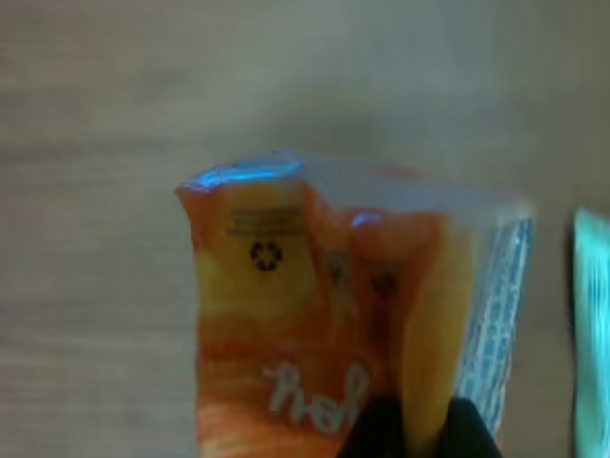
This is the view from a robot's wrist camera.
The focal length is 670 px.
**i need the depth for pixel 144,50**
About 30.7 cm

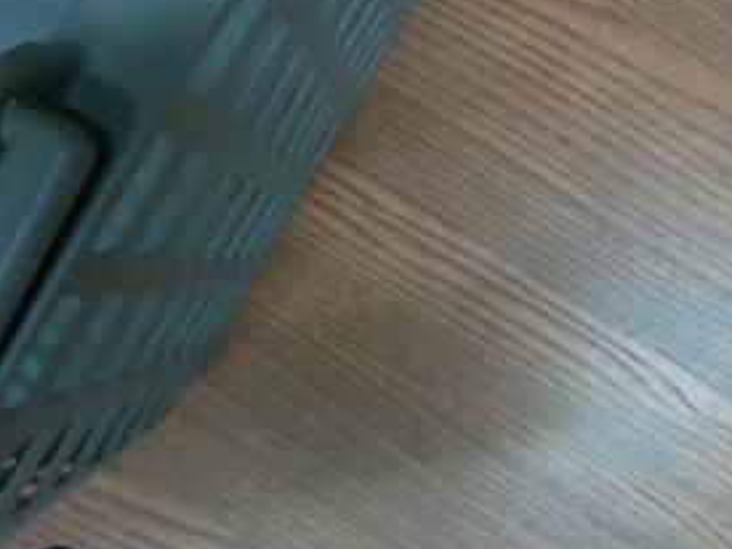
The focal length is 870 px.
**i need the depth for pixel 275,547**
About 39.0 cm

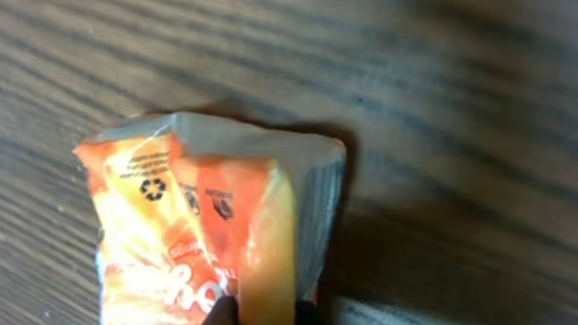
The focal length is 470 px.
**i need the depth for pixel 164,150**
About 9.8 cm

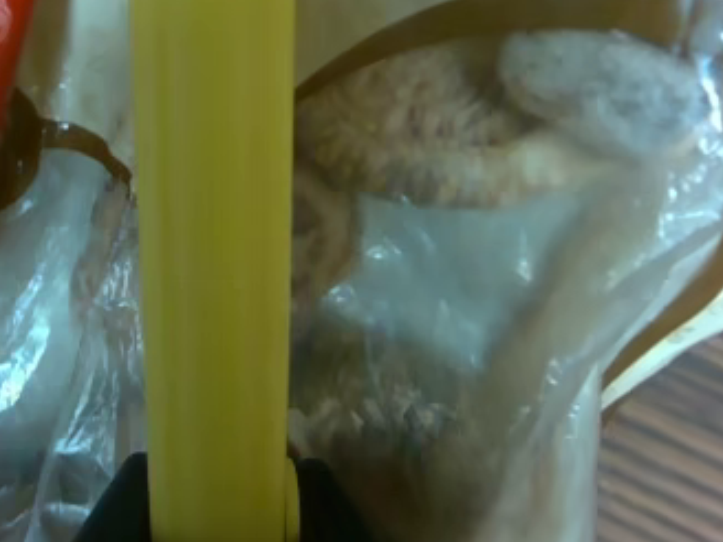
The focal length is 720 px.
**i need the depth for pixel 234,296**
About 6.3 cm

